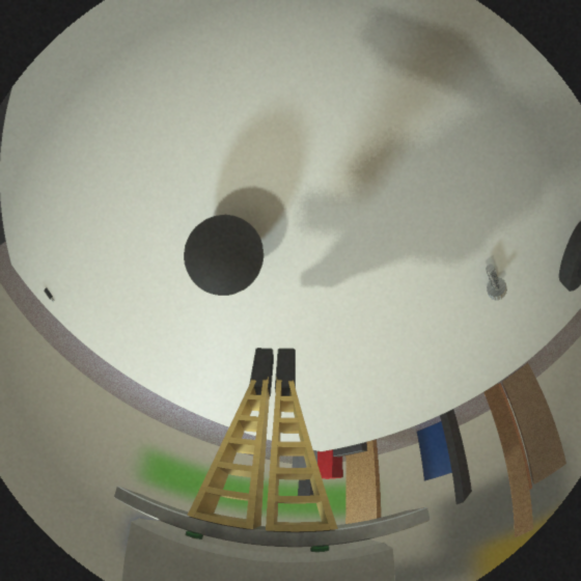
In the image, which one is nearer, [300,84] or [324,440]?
[300,84]

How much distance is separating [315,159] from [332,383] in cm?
21.2

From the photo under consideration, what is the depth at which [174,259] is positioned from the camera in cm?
13.7

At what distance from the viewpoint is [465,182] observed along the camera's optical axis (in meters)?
0.087

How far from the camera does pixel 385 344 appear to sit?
17.5cm

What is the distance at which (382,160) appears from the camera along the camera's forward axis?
91 millimetres

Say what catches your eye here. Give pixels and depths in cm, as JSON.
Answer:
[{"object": "ball", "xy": [223, 254], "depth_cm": 8.8}, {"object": "bolt", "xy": [496, 287], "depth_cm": 11.3}]

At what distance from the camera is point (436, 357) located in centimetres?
18.5

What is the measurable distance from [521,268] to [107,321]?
1.465ft

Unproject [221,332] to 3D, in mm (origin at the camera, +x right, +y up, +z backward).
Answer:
(-61, -37, -179)

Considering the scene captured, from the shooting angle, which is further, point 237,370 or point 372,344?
point 237,370

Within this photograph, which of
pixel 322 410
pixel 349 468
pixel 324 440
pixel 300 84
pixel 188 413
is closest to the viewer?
pixel 300 84

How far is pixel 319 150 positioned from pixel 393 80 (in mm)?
60

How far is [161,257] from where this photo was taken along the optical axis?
137 millimetres

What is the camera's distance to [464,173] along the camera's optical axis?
8.4 cm

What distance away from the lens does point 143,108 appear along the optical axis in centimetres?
7.3

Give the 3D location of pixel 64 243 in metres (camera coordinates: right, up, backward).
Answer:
(-0.237, 0.050, -0.131)

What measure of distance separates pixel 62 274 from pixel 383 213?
34.0 centimetres
